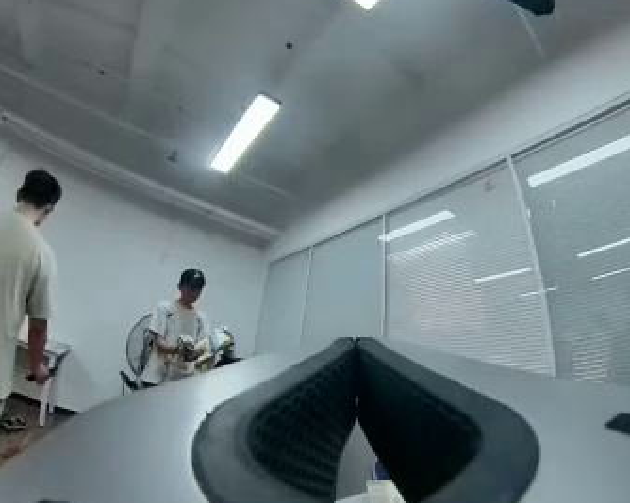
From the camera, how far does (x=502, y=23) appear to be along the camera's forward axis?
149.0cm

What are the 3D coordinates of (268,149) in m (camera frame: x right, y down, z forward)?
(-0.621, -1.298, 3.520)

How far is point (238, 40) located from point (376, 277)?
8.167 ft

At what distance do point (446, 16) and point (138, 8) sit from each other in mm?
2814

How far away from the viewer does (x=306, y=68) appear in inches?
92.95

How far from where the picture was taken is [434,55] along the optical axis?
6.341 ft

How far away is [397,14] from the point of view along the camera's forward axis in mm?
1697

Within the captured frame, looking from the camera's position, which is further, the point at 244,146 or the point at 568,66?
the point at 244,146

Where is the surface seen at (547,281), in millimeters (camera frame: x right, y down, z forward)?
(1120, 193, 1133)

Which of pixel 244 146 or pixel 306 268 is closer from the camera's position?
pixel 244 146

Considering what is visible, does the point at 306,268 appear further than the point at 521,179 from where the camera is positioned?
Yes

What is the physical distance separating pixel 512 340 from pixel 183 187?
154.31 inches

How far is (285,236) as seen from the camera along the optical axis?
3.798m

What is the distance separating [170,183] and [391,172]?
9.537 ft

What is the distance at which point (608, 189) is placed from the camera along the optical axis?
3.015 feet

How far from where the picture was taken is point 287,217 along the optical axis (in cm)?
391.8

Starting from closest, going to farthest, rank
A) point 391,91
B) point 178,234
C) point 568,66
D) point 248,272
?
point 568,66 < point 391,91 < point 178,234 < point 248,272

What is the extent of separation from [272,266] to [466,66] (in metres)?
3.264

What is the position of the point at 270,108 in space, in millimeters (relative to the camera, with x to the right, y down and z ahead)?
(-350, -1040, 1924)

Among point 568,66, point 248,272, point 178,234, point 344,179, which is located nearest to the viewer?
point 568,66

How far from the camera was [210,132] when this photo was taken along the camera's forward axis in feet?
11.268

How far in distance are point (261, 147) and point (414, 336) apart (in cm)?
291.3

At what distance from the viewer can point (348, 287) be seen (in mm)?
2451
